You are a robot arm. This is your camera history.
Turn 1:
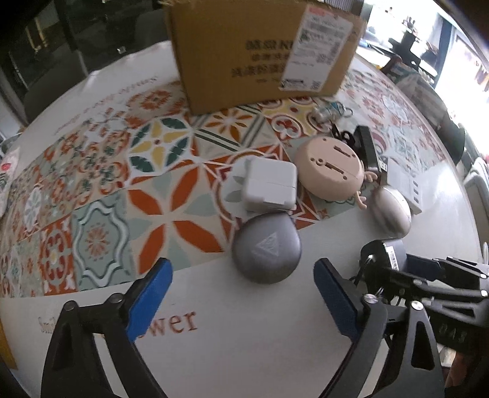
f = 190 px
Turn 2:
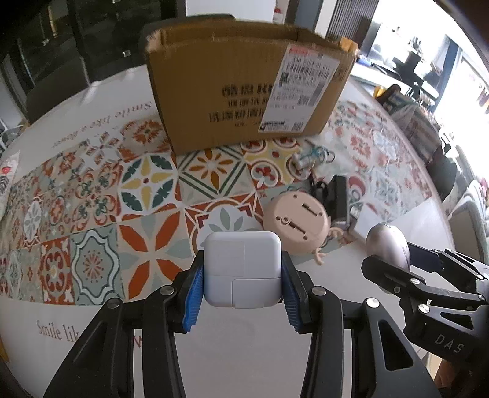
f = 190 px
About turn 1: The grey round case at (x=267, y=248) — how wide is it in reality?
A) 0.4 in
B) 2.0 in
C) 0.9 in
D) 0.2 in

B

